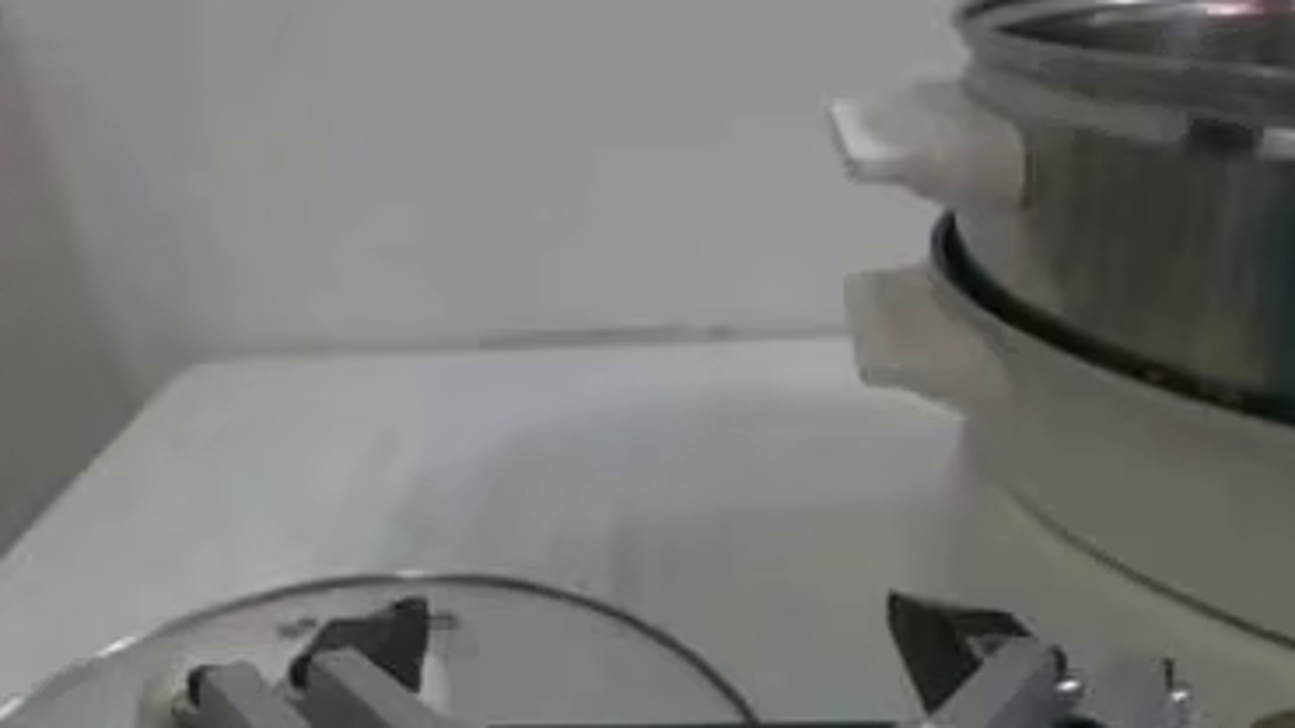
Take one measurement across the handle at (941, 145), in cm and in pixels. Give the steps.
Actual span: about 4.8 cm
Edges: (838, 145), (1023, 145)
Span in pixels = 1023 - 838 = 185 px
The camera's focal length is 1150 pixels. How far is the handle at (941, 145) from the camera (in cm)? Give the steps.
Distance = focal length * actual span / span in pixels = 1150 * 4.8 / 185 = 29.8 cm
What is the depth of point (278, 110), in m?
0.665
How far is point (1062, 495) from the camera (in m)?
0.304
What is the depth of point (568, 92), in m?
0.653
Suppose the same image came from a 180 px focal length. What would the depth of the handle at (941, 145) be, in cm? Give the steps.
Distance = focal length * actual span / span in pixels = 180 * 4.8 / 185 = 4.7 cm
